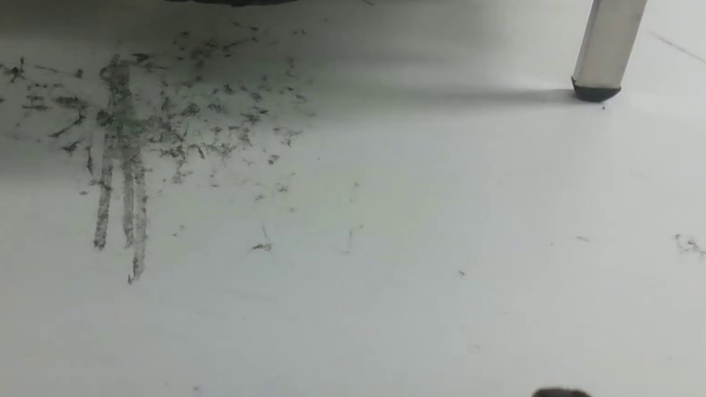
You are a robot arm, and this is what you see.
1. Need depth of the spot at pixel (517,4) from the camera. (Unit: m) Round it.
around 0.47 m
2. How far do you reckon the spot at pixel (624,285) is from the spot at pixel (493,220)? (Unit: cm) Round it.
around 6 cm
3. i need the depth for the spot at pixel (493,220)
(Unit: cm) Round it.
around 33 cm
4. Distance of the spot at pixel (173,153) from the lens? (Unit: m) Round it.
around 0.35 m
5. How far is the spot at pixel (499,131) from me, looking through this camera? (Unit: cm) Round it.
around 38 cm
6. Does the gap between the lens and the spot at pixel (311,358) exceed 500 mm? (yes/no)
no
